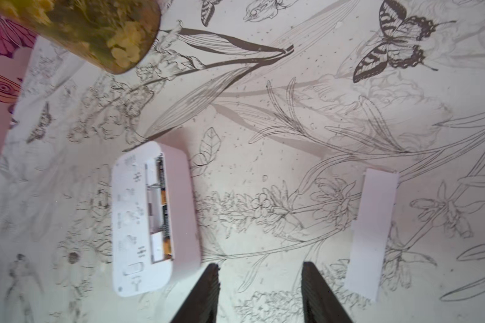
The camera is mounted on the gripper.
### Suppose you drive the end effector forward by 50 mm. Would you still come up short of the white alarm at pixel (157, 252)?
Yes.

### Where does the white alarm sit laterally compared with the fingertips?
Left 97 mm.

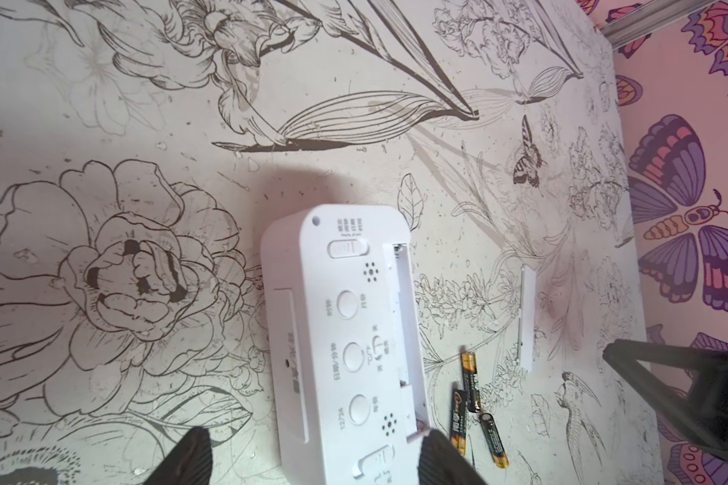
### Suppose you drive the end effector forward by 90 mm. Would you still come up short of the battery at pixel (486, 420)?
Yes.

### Where does the battery at pixel (486, 420) sit laterally compared with the fingertips?
Right 139 mm.

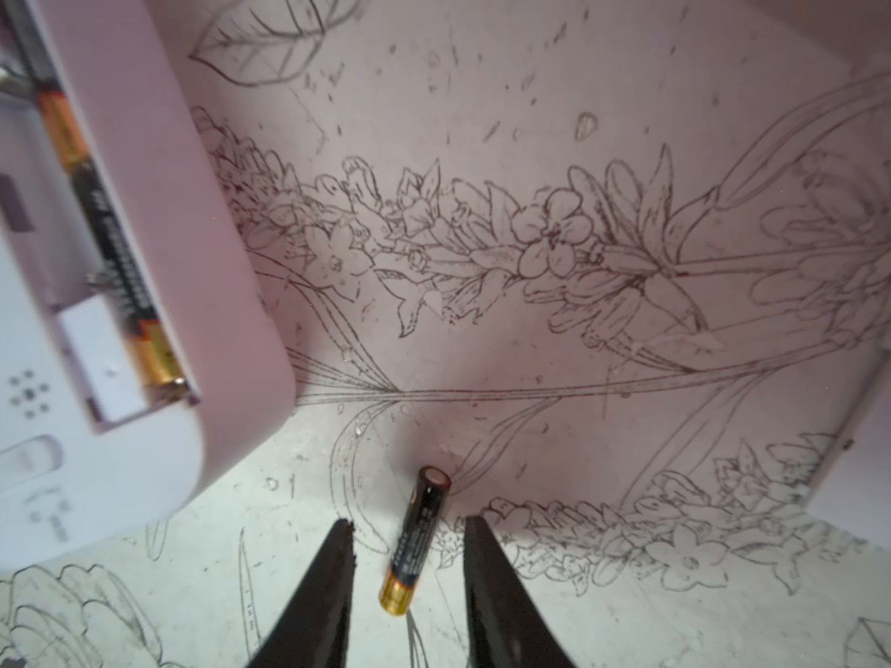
### Suppose you drive the end effector forward by 40 mm. Would you still come up short of the battery at pixel (434, 481)?
No.

### Where does the battery at pixel (434, 481) sit laterally compared with the fingertips?
Right 7 mm.

